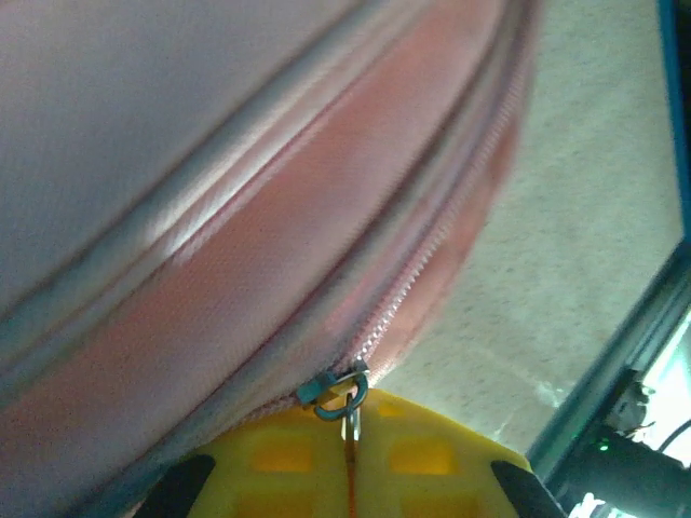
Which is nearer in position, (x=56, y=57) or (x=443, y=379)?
(x=56, y=57)

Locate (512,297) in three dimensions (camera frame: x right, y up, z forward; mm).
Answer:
(124, -29, 311)

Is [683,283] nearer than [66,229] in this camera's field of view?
No

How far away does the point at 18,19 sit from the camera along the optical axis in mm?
140

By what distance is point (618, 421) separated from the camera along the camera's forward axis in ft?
1.378

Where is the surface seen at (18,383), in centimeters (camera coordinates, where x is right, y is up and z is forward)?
(-10.7, -4.1, 13.6)

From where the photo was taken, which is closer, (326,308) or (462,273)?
(326,308)

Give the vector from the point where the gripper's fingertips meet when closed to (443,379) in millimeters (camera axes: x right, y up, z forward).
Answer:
(63, -46, 184)

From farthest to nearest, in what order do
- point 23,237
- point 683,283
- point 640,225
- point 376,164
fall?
point 683,283 > point 640,225 > point 376,164 > point 23,237

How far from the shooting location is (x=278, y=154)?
0.186 metres

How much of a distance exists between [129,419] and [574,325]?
356 millimetres

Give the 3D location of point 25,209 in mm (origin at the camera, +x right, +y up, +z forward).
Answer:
(-110, 17, 143)

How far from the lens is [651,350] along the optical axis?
1.540 feet

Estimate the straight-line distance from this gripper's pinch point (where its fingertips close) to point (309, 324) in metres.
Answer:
0.083

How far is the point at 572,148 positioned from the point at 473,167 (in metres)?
0.126

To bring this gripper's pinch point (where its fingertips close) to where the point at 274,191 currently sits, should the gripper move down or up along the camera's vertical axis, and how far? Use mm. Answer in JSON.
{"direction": "up", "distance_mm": 64}

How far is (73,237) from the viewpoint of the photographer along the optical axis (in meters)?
0.148

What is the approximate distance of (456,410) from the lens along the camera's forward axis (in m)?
0.288

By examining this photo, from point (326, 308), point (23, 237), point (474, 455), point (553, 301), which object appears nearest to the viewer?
point (474, 455)

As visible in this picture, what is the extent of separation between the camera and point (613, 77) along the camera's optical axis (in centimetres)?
36.0

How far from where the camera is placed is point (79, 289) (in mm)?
146

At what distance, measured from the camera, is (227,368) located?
15.7cm

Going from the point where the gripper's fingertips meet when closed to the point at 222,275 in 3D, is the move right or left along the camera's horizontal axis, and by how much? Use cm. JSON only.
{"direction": "left", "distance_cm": 5.0}

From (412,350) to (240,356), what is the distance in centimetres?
12.9

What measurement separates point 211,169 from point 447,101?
150 millimetres

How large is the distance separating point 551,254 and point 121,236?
0.305 meters

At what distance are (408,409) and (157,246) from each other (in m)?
0.118
